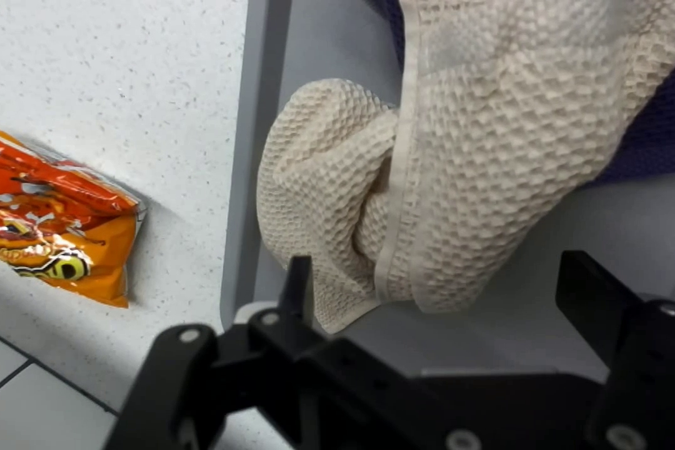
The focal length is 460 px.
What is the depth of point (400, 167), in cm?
17.9
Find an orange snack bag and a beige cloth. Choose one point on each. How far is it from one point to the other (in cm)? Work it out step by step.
Orange snack bag: at (58, 218), depth ≈ 31.1 cm
Beige cloth: at (489, 144), depth ≈ 14.6 cm
Difference in the image plane ≈ 24.4 cm
Depth difference = 31.1 - 14.6 = 16.5 cm
Straight-line distance = √(difference in the image plane² + depth difference²) = √(24.4² + 16.5²) = 29.5 cm
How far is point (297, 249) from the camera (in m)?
0.29
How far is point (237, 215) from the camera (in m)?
0.31
